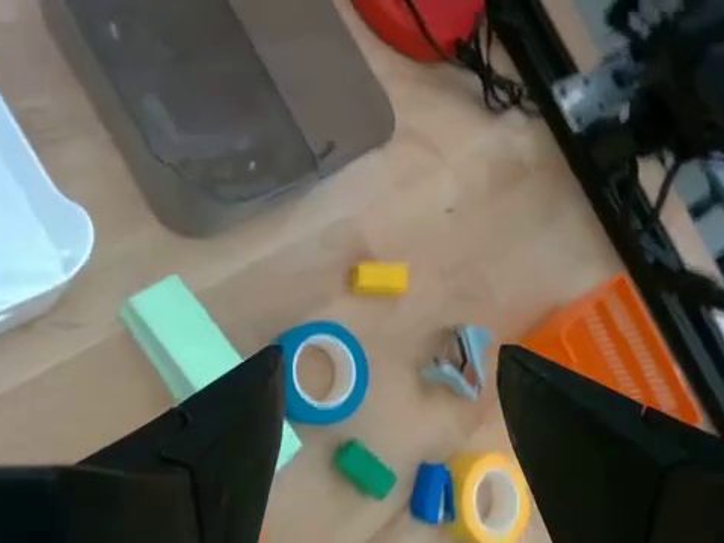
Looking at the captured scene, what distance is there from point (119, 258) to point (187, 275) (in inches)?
1.50

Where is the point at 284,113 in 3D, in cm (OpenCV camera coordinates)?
(-5.6, -11.3, 34.9)

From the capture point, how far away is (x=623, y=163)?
498mm

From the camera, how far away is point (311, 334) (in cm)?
29.2

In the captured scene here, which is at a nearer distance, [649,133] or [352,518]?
[352,518]

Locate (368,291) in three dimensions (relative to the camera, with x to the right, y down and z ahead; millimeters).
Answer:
(4, 14, 343)

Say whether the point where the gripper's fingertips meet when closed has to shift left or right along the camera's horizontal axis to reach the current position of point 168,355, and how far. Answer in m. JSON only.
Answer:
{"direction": "left", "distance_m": 0.102}

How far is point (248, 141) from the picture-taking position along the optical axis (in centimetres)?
32.9

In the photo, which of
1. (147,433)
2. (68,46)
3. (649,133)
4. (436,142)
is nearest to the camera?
(147,433)

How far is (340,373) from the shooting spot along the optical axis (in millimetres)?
306

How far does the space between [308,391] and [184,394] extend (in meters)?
0.08

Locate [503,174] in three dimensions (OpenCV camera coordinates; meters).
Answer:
(0.130, -0.090, 0.457)

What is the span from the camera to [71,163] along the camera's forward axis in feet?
0.88

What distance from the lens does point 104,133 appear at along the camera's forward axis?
0.28 meters

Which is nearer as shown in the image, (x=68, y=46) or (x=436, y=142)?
(x=68, y=46)

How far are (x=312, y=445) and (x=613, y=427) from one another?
254 millimetres

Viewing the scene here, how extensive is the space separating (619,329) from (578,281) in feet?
0.19

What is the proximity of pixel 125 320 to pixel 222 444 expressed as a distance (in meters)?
0.22

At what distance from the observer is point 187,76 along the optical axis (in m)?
0.32

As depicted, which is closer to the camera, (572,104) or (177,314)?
(177,314)

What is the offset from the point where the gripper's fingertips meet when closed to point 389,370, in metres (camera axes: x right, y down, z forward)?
(0.013, 0.049, 0.232)

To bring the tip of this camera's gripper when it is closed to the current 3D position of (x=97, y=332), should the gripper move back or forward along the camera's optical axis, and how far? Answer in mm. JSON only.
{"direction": "forward", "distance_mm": 144}

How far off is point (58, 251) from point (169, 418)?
22.5 cm

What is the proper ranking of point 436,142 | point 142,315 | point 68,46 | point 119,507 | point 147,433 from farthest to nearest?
point 436,142 > point 68,46 > point 142,315 > point 147,433 > point 119,507

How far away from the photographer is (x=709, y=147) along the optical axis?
0.43 meters

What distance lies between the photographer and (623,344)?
0.44 meters

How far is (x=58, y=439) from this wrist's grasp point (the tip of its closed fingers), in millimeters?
209
